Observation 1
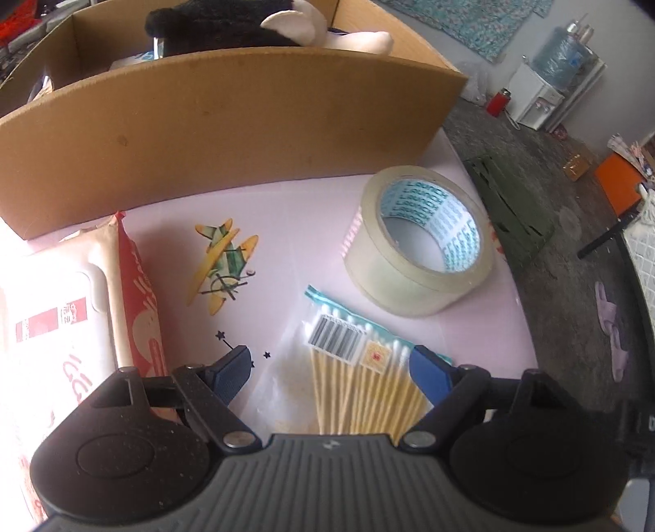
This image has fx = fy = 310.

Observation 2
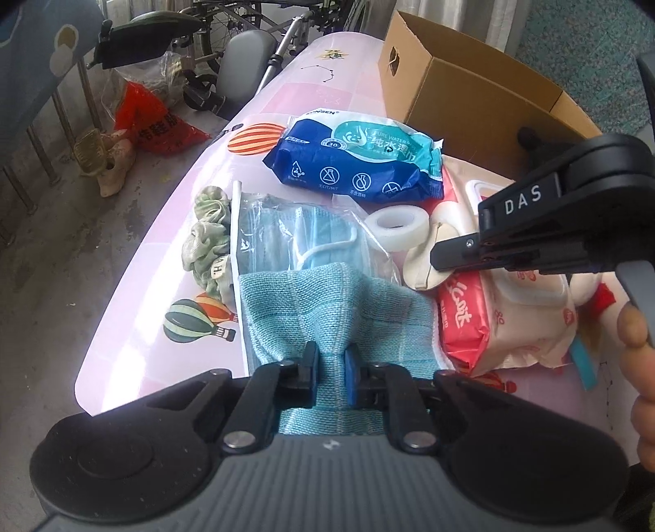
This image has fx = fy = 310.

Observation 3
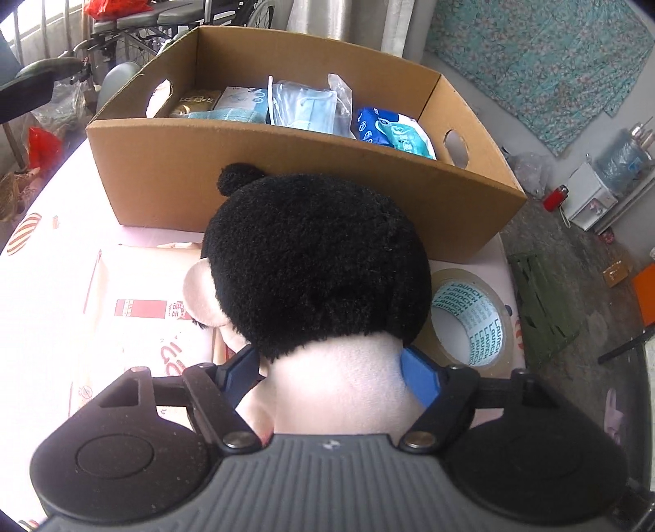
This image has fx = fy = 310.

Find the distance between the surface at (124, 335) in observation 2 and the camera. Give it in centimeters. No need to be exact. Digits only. 18
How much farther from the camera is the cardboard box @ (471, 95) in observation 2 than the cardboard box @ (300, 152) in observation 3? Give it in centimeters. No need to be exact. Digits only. 4
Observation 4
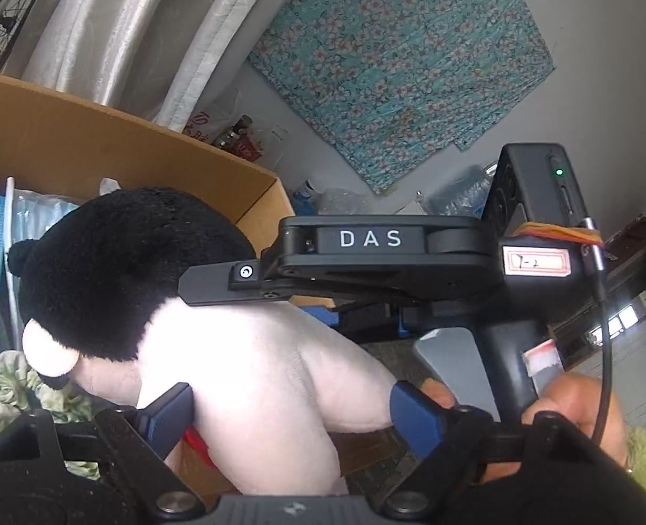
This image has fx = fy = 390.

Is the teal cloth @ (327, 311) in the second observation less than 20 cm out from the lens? yes
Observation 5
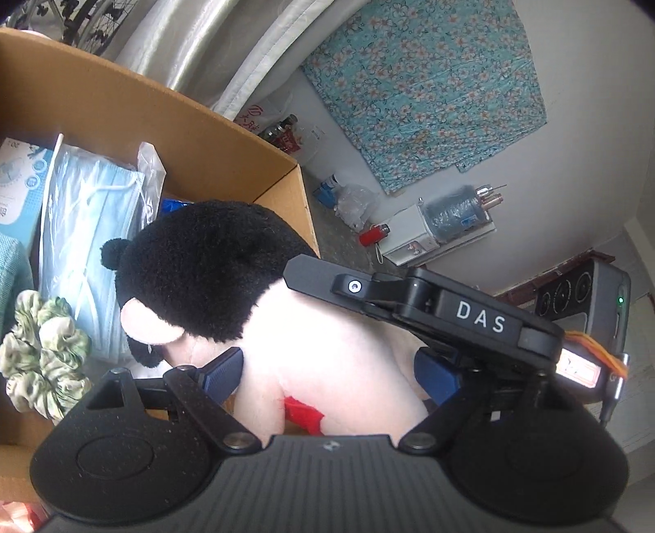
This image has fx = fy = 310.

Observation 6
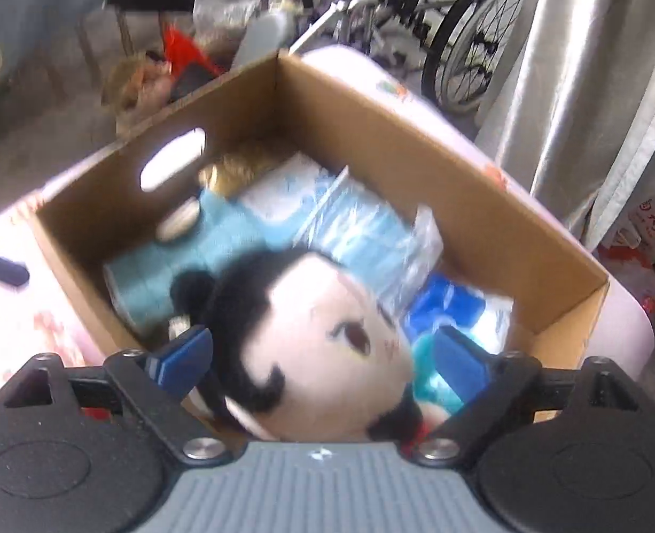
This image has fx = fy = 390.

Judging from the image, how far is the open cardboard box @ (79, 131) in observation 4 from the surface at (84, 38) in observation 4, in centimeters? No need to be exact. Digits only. 48
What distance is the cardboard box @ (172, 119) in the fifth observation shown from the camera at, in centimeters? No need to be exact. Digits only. 25
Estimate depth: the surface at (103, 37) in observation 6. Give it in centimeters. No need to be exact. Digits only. 113
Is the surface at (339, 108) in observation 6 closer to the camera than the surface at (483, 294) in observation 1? no
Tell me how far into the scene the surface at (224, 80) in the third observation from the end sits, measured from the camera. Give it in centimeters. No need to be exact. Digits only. 82
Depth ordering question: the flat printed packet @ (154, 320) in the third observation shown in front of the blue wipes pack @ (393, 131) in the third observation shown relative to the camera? yes
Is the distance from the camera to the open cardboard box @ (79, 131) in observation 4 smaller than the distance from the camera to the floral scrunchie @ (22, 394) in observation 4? no
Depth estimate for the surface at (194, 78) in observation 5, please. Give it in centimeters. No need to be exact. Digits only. 57
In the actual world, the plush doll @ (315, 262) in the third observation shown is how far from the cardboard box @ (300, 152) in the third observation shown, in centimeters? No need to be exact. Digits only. 10
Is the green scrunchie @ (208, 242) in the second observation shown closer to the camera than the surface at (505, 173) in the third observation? yes
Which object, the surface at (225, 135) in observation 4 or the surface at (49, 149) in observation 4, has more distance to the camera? surface at (225, 135) in observation 4
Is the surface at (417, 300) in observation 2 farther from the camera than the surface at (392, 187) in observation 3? no
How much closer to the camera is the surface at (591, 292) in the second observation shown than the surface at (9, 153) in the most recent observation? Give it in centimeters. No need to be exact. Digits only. 88
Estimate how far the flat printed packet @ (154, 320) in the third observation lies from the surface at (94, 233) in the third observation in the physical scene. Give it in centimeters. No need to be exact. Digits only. 16
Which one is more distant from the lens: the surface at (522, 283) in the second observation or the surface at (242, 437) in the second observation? surface at (522, 283) in the second observation
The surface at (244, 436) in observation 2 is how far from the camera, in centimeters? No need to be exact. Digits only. 6
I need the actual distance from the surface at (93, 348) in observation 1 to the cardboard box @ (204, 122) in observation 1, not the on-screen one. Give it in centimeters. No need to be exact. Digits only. 15
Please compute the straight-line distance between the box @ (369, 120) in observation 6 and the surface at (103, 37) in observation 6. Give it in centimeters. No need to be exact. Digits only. 136
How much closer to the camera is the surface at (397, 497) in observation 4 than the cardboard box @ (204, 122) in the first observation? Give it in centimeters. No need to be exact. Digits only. 11
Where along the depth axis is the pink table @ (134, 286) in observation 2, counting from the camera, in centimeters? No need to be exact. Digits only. 20
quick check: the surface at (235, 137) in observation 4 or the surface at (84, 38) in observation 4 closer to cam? surface at (84, 38) in observation 4
